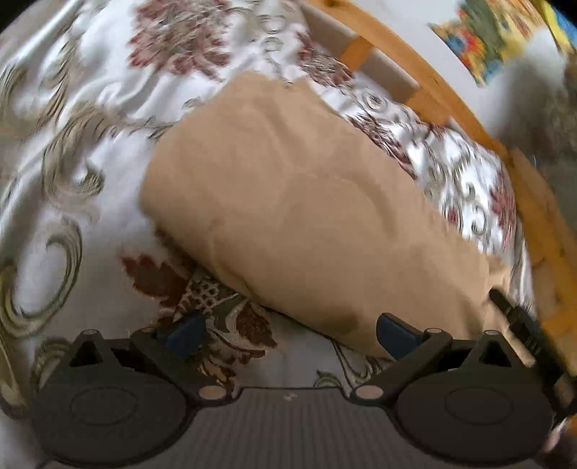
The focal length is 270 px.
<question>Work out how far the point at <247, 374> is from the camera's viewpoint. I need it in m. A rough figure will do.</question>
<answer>roughly 0.14 m</answer>
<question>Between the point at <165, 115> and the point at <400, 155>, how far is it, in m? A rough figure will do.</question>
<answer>roughly 0.35 m</answer>
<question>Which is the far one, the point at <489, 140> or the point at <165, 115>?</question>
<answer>the point at <489, 140></answer>
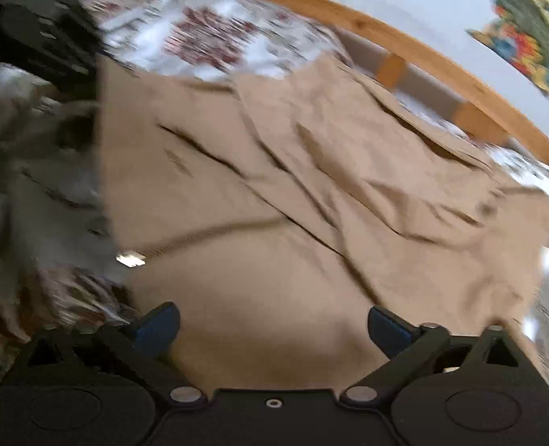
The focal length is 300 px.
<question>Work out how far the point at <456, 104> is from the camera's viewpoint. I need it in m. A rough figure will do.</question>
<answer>roughly 0.52 m</answer>
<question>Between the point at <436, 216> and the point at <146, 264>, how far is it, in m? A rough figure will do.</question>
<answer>roughly 0.27 m</answer>
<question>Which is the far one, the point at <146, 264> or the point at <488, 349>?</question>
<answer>the point at <146, 264></answer>
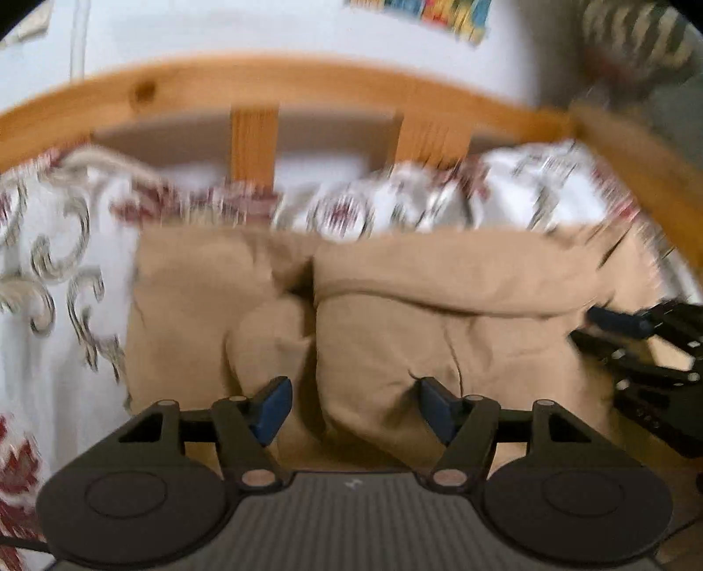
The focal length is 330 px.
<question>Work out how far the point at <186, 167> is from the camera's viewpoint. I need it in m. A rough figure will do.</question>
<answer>roughly 0.28 m</answer>
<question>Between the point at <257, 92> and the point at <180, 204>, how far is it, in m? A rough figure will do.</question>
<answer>roughly 0.13 m</answer>
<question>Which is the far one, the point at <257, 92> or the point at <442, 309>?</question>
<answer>the point at <257, 92></answer>
